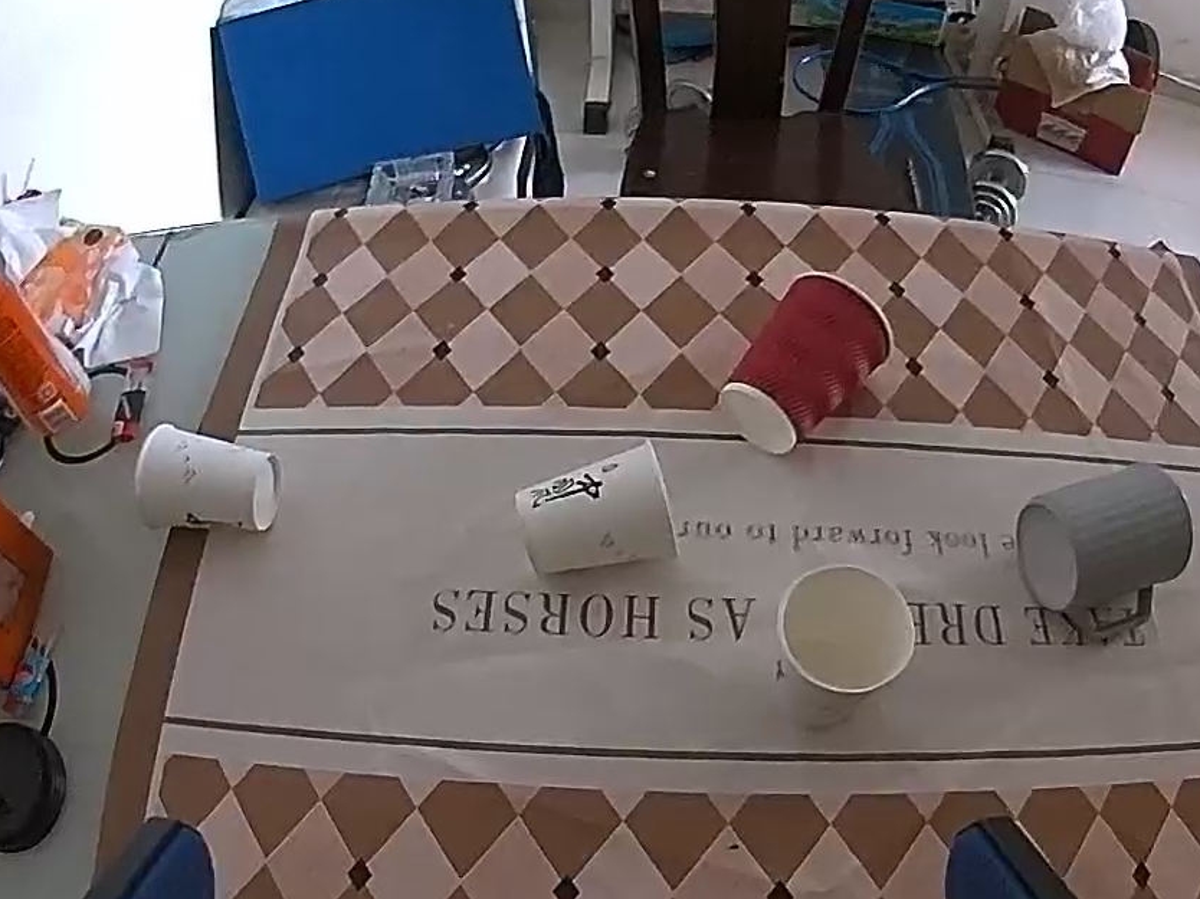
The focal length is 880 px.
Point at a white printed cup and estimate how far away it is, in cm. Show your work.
Location: (594, 525)
Edge pixels: (522, 535), (667, 498)
Apparent size = sqrt((667 - 522)^2 + (535 - 498)^2) = 150 px
Physical size ≈ 9.1 cm
Depth = focal length * physical size / apparent size = 880 * 9.1 / 150 = 53.4 cm
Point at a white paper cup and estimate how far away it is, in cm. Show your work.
Location: (842, 636)
Edge pixels: (777, 649), (914, 638)
Apparent size = sqrt((914 - 777)^2 + (649 - 638)^2) = 137 px
Physical size ≈ 7.6 cm
Depth = focal length * physical size / apparent size = 880 * 7.6 / 137 = 48.8 cm
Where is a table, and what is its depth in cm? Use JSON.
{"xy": [717, 885], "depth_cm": 48.0}
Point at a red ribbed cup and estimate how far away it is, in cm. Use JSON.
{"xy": [810, 360], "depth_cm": 56.8}
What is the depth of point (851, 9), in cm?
115.3
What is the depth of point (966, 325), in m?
0.67
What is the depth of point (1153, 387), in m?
0.63
